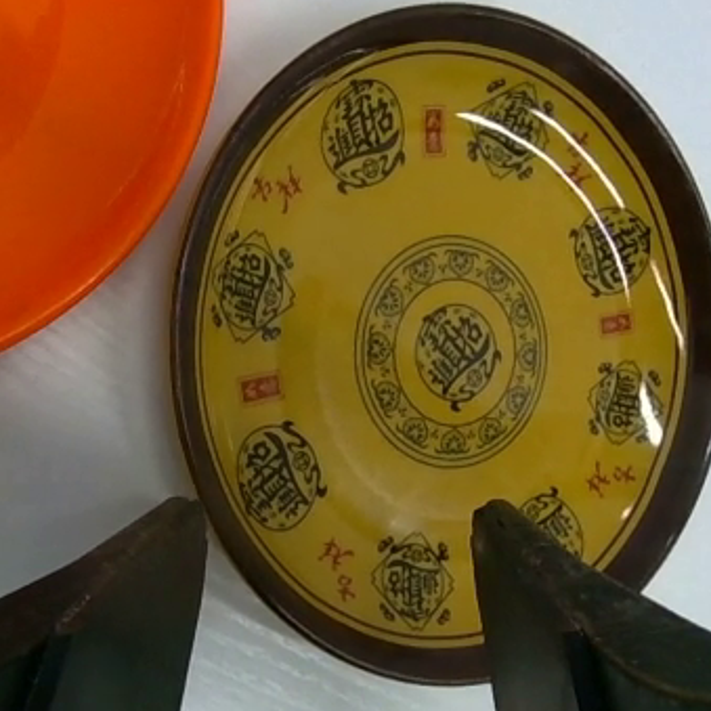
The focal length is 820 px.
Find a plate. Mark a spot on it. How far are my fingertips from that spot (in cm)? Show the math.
Where the fingertips would meet: pixel (338, 519), depth ~ 14.9 cm
Plate: pixel (451, 292), depth ~ 19.1 cm
Forward = object depth - fingertip depth = 19.1 - 14.9 = 4.2 cm
Right of the fingertips ~ 2.5 cm
Down from the fingertips ~ -4.8 cm
Straight-line distance = sqrt(forward**2 + right**2 + down**2) = sqrt(4.2**2 + 2.5**2 + (-4.8)**2) = 6.9 cm
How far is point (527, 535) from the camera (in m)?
0.12
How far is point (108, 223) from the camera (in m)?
0.14
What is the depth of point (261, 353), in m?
0.17
